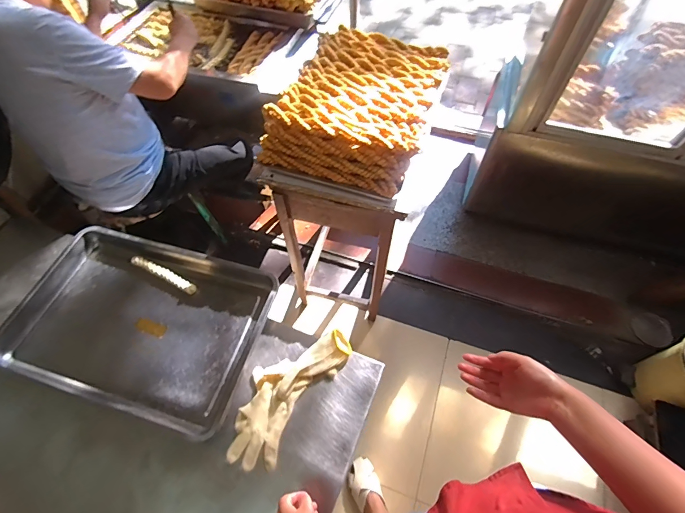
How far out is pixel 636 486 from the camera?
41.1 centimetres

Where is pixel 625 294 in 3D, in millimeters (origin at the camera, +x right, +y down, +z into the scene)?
(1308, 176, 1667)

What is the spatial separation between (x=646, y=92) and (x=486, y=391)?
5.130 ft

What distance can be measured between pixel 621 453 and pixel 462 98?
2.530 meters

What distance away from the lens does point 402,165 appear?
2.672 ft

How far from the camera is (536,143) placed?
1.377 metres

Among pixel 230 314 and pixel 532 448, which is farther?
pixel 532 448

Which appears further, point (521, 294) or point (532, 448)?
point (521, 294)

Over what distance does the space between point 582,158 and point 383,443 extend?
4.517 ft

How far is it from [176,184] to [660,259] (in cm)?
221.6

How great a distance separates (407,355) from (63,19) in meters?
1.482

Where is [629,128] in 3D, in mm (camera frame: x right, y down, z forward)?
(1126, -503, 1418)

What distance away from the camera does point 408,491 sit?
123.4cm

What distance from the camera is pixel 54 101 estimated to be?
89.9cm

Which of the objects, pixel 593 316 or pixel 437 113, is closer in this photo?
pixel 593 316

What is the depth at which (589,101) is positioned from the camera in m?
1.364

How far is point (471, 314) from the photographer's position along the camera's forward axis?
160.4cm

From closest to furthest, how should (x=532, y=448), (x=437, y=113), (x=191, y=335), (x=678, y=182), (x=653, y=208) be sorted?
(x=191, y=335), (x=532, y=448), (x=678, y=182), (x=653, y=208), (x=437, y=113)

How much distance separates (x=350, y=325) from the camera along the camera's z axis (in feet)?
4.865

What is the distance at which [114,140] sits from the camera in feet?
3.379

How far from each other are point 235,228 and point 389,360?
93.1cm

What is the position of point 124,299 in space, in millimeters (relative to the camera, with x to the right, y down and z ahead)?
(-528, 104, 873)

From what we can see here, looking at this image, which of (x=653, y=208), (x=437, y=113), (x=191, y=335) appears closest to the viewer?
(x=191, y=335)
